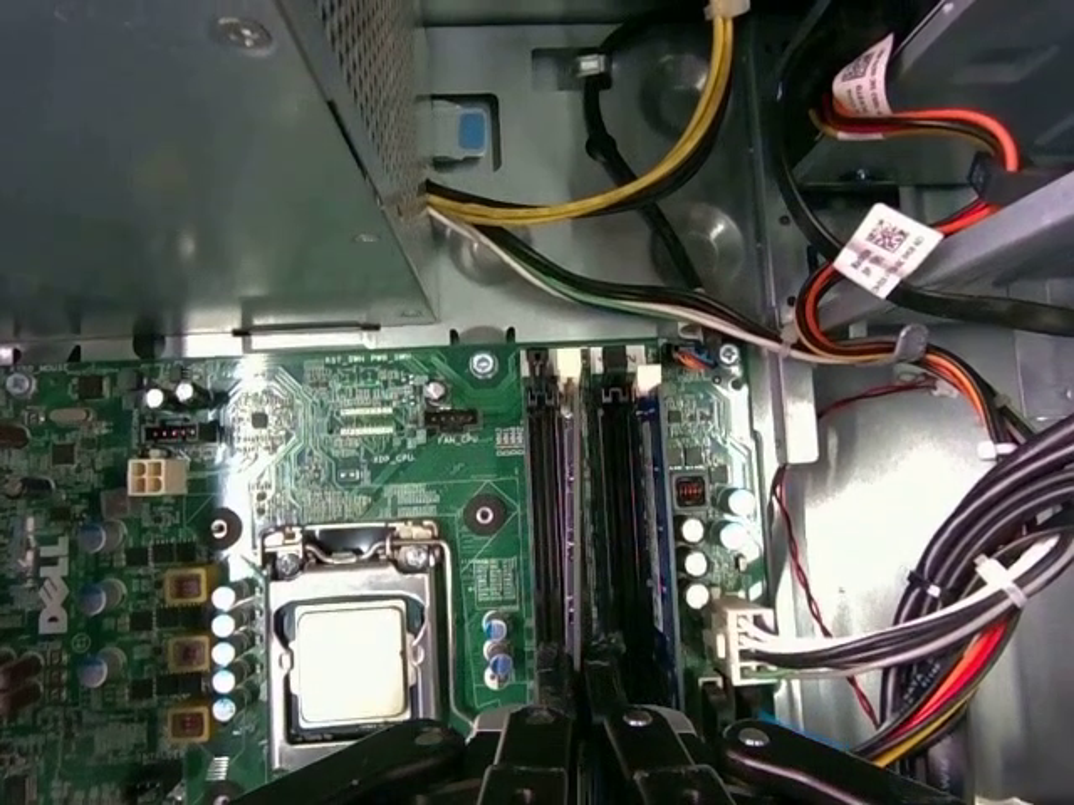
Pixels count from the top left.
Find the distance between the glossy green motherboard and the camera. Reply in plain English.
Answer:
Roughly 193 mm from the viewpoint.
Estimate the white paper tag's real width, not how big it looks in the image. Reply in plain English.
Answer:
13 mm
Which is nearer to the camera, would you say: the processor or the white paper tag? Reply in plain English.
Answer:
The white paper tag is in front.
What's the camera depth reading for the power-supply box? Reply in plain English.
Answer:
97 mm from the camera.
